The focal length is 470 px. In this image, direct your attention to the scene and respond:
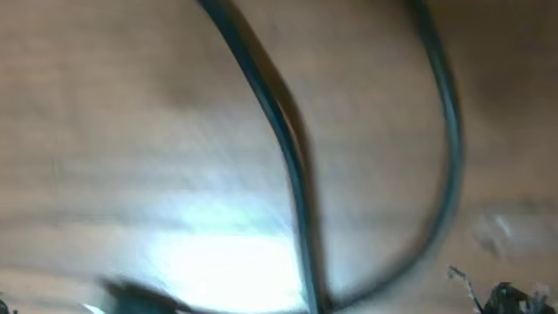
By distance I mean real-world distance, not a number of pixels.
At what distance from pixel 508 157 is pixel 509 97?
18 mm

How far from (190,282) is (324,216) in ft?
0.179

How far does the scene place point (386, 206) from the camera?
0.153 metres

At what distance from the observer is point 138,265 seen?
0.544ft

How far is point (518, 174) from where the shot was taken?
147 mm

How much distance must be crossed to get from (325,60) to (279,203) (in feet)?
0.157

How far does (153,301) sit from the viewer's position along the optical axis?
16.9 cm

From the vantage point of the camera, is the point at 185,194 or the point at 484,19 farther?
the point at 185,194

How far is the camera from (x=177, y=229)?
0.161 meters

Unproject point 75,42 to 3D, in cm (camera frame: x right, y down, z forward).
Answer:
(-6.6, -3.7, 14.7)

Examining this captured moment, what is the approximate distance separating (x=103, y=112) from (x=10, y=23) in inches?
1.64

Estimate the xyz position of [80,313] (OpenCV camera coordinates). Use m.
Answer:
(-0.077, 0.061, 0.174)

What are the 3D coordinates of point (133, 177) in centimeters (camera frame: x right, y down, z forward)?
(-5.0, 0.7, 15.7)

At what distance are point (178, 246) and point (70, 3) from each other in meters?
0.088

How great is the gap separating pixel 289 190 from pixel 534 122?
7.4cm

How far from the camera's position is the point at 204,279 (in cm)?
16.5

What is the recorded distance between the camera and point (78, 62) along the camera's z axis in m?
0.149

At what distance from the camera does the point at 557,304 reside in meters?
0.156

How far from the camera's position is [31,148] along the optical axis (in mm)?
158

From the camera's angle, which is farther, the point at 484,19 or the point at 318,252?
the point at 318,252
